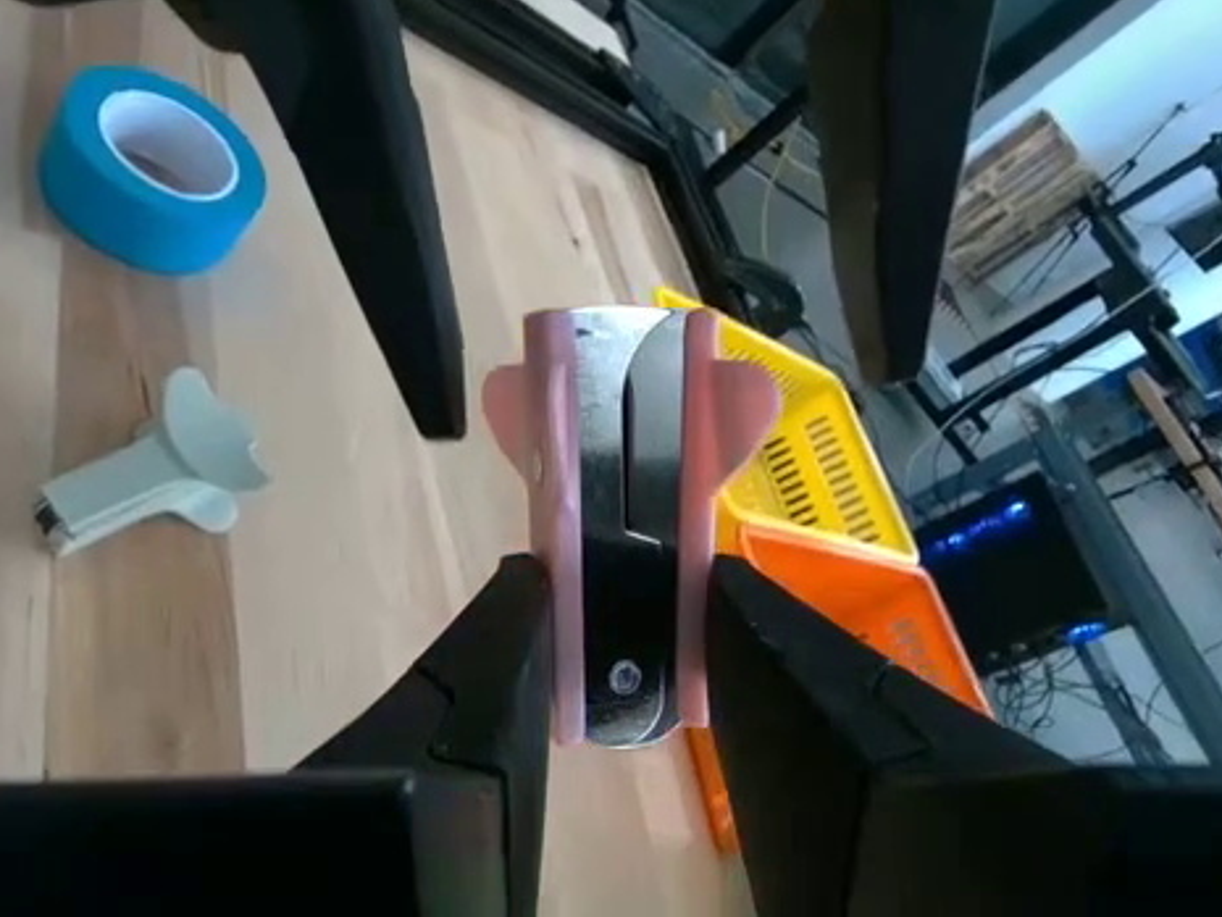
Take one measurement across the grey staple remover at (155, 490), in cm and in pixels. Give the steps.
Actual span ≈ 4.7 cm
Opposite edges: (95, 543), (241, 415)
Apparent span = √((241 - 95)² + (543 - 415)²) = 194 px
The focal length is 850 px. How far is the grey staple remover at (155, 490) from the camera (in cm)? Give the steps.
Depth = focal length · actual span / apparent span = 850 · 4.7 / 194 = 20.6 cm
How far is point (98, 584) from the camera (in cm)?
20.2
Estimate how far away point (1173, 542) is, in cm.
251.5
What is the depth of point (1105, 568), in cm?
223.0
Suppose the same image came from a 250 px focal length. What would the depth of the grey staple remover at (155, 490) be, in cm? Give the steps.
Depth = focal length · actual span / apparent span = 250 · 4.7 / 194 = 6.1 cm
